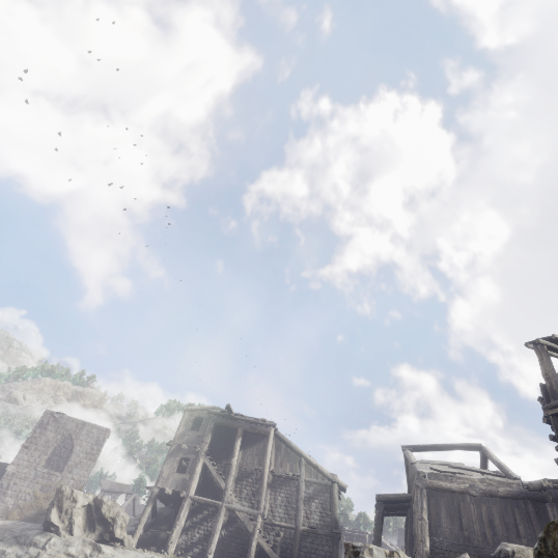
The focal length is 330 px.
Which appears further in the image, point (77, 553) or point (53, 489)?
point (53, 489)

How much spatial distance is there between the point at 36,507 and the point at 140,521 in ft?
42.0

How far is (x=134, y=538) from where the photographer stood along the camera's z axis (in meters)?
18.9

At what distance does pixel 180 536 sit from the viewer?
21722 millimetres

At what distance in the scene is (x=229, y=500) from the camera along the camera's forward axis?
910 inches

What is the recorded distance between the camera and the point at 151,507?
72.5ft

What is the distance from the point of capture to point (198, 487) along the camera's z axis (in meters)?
23.3

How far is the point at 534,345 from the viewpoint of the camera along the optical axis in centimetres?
1408

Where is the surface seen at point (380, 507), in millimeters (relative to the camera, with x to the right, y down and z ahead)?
(6443, 14627, 21287)

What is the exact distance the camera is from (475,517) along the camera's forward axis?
16246mm

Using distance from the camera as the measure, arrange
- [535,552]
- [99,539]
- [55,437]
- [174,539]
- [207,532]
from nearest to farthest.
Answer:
1. [535,552]
2. [99,539]
3. [174,539]
4. [207,532]
5. [55,437]

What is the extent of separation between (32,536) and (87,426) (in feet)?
51.8

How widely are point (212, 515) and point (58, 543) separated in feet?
31.4

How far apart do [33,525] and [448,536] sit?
70.2ft

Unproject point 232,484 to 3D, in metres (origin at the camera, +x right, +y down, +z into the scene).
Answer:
(-3.30, 14.75, 23.85)

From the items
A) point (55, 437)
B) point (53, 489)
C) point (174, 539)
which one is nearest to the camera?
point (174, 539)

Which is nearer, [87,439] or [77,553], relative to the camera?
[77,553]

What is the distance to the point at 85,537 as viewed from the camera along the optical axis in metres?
16.5

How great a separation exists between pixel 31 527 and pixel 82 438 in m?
13.7

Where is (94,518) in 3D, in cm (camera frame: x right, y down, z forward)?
(-951, 1239, 1730)

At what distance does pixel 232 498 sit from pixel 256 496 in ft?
8.92

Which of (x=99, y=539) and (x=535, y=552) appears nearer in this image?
(x=535, y=552)

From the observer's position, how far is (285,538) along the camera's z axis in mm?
21892
